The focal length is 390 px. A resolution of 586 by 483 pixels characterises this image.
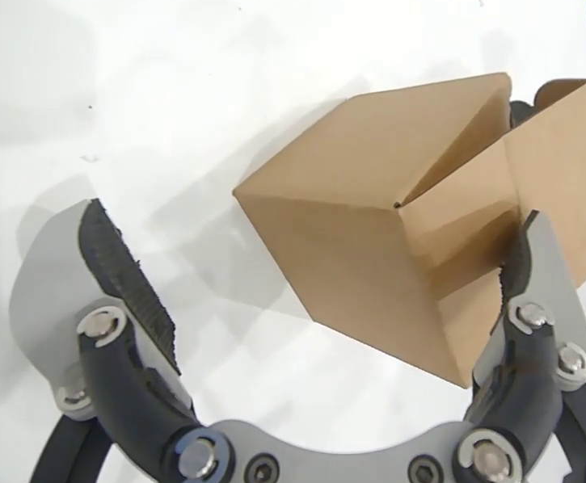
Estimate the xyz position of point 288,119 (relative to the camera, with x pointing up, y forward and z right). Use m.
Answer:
(0.053, 0.165, -0.002)

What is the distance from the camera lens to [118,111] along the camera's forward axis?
0.408 feet

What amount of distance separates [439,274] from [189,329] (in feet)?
0.312

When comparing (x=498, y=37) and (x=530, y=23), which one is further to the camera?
(x=530, y=23)

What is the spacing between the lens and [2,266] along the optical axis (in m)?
0.114

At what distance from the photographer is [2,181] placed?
0.110 meters

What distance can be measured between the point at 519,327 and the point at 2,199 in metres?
0.135

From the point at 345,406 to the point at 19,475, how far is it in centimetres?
14.6

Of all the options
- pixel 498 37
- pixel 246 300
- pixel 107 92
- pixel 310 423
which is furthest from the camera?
pixel 498 37

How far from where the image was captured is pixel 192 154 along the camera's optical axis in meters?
0.142

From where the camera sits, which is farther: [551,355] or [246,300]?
[246,300]

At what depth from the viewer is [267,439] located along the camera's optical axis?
0.067 meters

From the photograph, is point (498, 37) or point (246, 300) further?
point (498, 37)

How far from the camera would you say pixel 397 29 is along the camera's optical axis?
19.9cm

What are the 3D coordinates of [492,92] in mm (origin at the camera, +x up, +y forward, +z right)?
(47, 112, 63)

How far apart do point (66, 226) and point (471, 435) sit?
0.317ft

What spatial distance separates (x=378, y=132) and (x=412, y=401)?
20.5 cm

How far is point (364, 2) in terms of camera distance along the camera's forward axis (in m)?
0.182

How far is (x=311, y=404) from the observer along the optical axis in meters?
0.200

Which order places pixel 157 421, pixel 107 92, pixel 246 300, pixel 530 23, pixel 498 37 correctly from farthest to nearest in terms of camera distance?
pixel 530 23
pixel 498 37
pixel 246 300
pixel 107 92
pixel 157 421

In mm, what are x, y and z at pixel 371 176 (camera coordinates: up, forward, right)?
(18, 108, 22)

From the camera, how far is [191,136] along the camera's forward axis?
141mm

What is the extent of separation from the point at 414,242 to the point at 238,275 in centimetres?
8.5
